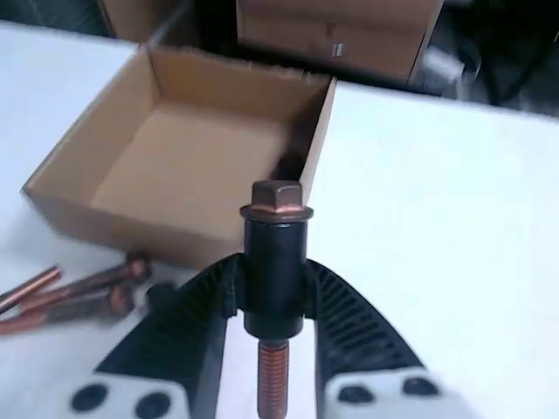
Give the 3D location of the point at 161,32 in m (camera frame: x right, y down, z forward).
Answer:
(-0.409, -0.572, 1.278)

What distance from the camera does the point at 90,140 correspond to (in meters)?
0.27

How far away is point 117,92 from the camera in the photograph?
28.6cm

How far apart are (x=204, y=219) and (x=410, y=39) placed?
1.04 meters

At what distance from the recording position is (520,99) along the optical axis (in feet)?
5.45

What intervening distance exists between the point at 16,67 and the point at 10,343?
11.06 inches

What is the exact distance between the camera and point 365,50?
1162mm

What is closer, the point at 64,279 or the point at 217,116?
the point at 64,279

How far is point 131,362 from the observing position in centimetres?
8.4

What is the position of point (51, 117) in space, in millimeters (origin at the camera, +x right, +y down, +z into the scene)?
(-200, -78, 334)

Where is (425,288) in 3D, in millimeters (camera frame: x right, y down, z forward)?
(89, 51, 255)

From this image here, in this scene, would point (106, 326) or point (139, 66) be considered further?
point (139, 66)

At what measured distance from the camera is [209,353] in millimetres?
92

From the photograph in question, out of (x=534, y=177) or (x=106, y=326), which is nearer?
(x=106, y=326)

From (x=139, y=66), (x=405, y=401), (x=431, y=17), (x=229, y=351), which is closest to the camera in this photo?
(x=405, y=401)

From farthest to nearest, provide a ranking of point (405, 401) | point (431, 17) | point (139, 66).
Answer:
point (431, 17) > point (139, 66) > point (405, 401)

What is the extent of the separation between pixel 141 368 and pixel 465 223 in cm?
26.3

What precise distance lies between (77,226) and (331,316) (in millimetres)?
195

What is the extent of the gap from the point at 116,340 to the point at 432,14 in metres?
1.11

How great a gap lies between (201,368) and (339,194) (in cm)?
22.7

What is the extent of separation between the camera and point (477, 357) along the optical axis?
0.756 feet

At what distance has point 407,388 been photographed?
0.08m

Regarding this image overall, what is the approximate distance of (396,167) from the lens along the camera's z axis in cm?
31.9
